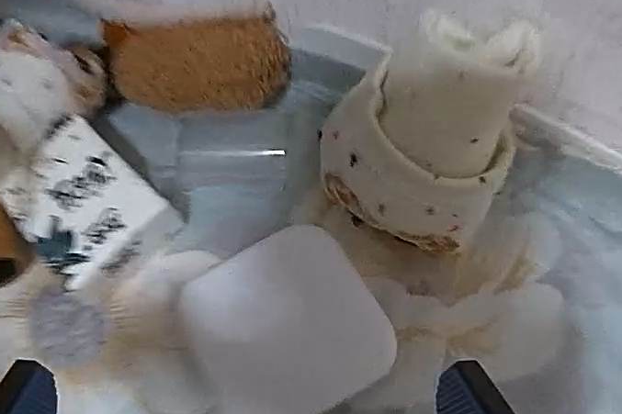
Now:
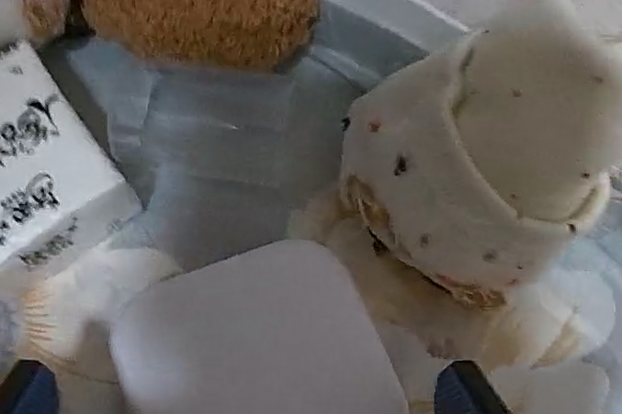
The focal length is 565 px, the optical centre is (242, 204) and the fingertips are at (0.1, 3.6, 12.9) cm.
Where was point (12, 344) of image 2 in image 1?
[103, 336]
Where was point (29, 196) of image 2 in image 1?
[102, 225]
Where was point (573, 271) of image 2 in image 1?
[522, 215]
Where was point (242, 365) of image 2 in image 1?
[270, 321]
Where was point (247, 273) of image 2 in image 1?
[265, 255]
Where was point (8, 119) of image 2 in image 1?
[76, 173]
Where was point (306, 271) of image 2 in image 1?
[307, 247]
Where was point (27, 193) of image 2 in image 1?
[100, 223]
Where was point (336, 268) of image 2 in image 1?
[329, 242]
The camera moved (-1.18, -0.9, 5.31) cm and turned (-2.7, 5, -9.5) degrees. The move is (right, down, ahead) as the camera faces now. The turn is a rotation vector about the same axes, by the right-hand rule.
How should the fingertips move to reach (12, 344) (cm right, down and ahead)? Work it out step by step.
In image 1: (103, 336)
Lens distortion: too large to triangulate
Depth ≈ 13.5 cm
Right of the camera ≈ -6.0 cm
Down from the camera ≈ 3.6 cm
From the fingertips = (right, down, depth) - fingertips = (-6.0, 3.6, 13.5) - (0.1, 3.6, 12.9) = (-6.1, 0.0, 0.6) cm
Would closing now pinch that exact spot? no
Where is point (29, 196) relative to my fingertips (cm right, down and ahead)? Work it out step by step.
In image 1: (102, 225)
Lens distortion: small
Corrected for the turn = (102, 225) rotated by (2.7, -5, 9.5) degrees = (49, 171)
Parallax in y = 171 - 196 = -25 px
Pixels from centre = 171 - 204 = -33 px
Depth = (focal length × move down - pixels from centre × move ahead) / parallax = (565 × (-0.9) - (-33) × 5.31) / (-25) = (-508.5 - (-175.23)) / (-25) = -333.27 / (-25) = 13.3 cm
Right of the camera ≈ -5.3 cm
Down from the camera ≈ -0.2 cm
From the fingertips = (right, down, depth) - fingertips = (-5.3, -0.2, 13.3) - (0.1, 3.6, 12.9) = (-5.4, -3.8, 0.4) cm
Would closing now pinch that exact spot? no
